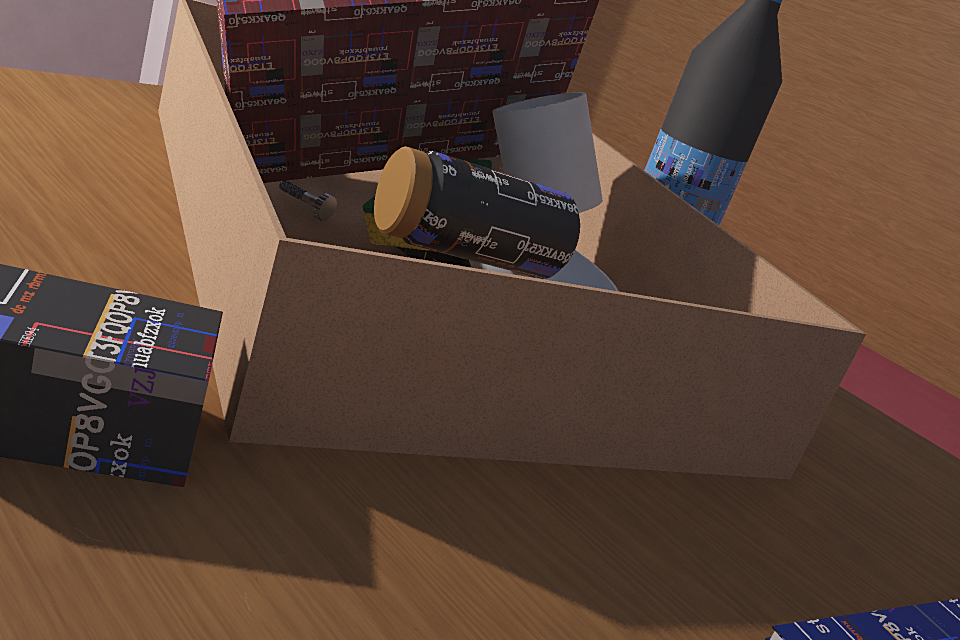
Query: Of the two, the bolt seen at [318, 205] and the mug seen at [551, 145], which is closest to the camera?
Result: The mug
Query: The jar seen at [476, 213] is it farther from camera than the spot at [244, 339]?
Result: Yes
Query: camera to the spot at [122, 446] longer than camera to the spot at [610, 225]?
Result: No
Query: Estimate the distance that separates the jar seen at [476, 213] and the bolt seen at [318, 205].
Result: 11.3 inches
